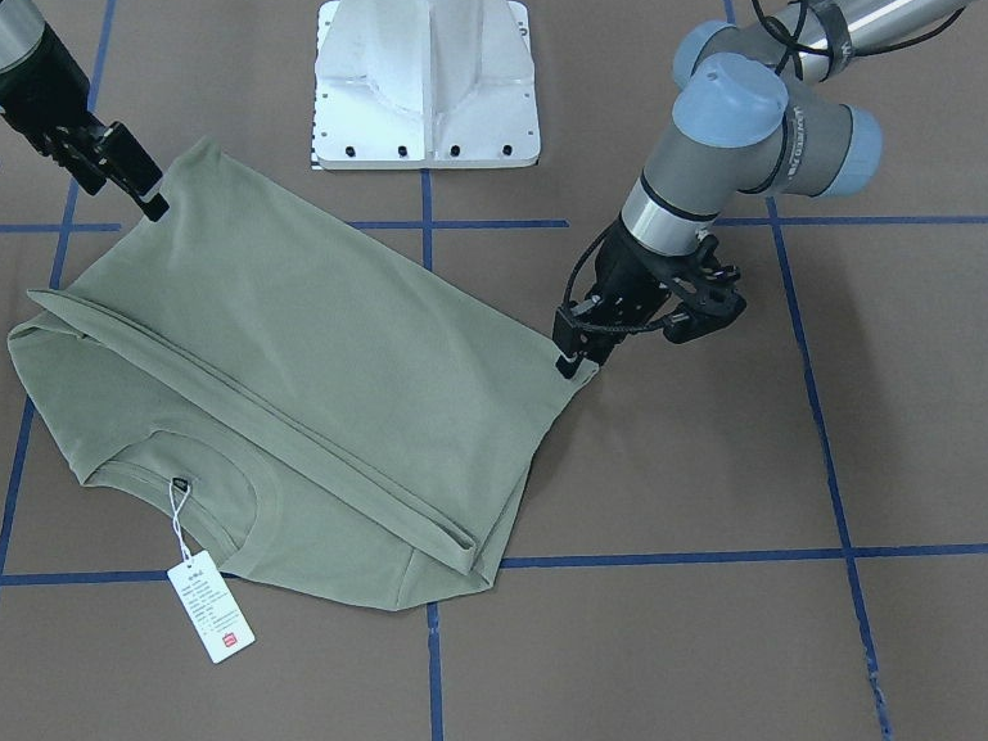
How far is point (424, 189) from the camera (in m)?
1.021
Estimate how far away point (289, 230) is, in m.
0.972
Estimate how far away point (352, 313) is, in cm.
93.4
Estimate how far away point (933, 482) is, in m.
0.891
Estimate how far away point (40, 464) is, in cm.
85.7
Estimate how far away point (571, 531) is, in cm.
85.3
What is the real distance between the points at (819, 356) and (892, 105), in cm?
39.9
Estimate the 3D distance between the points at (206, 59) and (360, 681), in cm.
78.5
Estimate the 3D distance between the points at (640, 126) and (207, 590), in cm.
73.1
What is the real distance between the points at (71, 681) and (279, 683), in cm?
18.3
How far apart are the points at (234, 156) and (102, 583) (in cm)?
51.3
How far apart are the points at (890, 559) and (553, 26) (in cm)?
77.0
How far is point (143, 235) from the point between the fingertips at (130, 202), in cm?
12.2
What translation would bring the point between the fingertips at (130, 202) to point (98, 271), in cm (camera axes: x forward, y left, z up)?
9.5, 7.3, -4.6
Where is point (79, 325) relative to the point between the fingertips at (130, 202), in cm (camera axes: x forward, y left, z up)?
5.7, 7.5, -10.8
